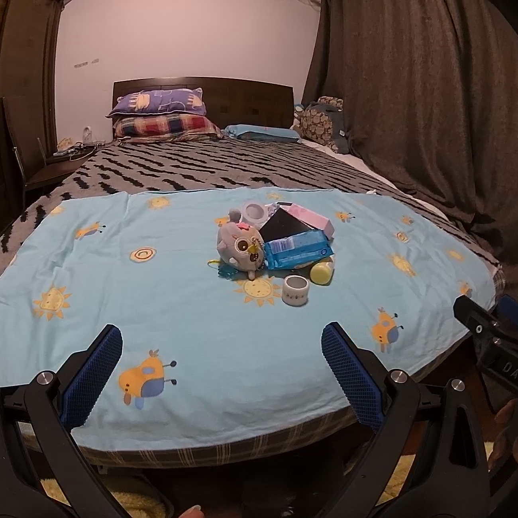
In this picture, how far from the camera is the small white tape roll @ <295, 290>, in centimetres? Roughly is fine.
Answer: roughly 28 cm
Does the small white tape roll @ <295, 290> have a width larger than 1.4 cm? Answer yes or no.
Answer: yes
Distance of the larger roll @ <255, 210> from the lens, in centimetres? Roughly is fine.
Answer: roughly 43 cm
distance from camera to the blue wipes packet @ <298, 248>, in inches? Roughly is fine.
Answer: roughly 13 in
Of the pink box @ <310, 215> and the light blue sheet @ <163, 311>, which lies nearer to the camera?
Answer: the light blue sheet
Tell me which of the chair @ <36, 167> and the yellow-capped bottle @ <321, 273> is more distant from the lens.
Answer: the chair
